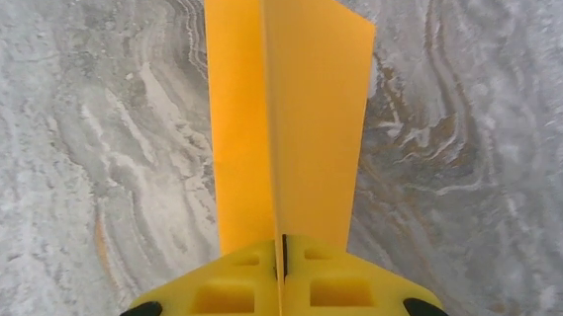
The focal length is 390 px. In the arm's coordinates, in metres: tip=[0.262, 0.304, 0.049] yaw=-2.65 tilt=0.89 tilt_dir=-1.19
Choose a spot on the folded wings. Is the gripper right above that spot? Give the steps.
Folded wings: pixel (305, 93)
Spot straight below the gripper: (266, 267)
Error right in the image: about 0.014 m
Error up in the image: about 0.058 m
Image right, in the arm's axes = (cos(yaw), sin(yaw)) = (cos(-2.65), sin(-2.65)) = (-0.882, -0.472)
Image up, in the arm's axes = (-sin(yaw), cos(yaw)) = (0.472, -0.882)
Move = error right * image right + error up * image up = 0.014 * (-0.882, -0.472) + 0.058 * (0.472, -0.882) = (0.015, -0.058) m
New position = tip + move = (0.262, 0.304) + (0.015, -0.058) = (0.277, 0.246) m
Length of the move = sqrt(0.015^2 + (-0.058)^2) = 0.060 m
Lined up (within 0.02 m)? 0.060 >= 0.02, so no
